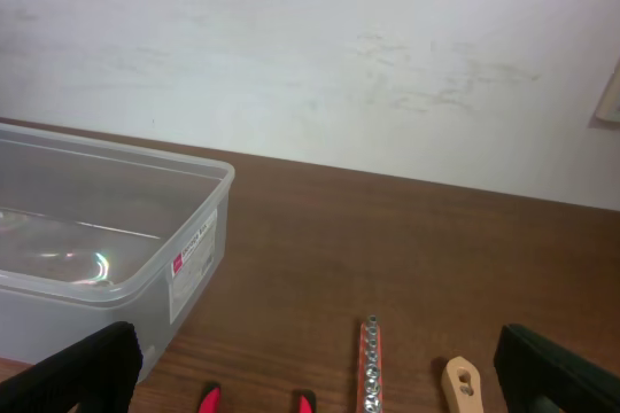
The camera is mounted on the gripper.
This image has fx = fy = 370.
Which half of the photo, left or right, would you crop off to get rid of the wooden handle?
right
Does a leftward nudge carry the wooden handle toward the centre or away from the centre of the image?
toward the centre
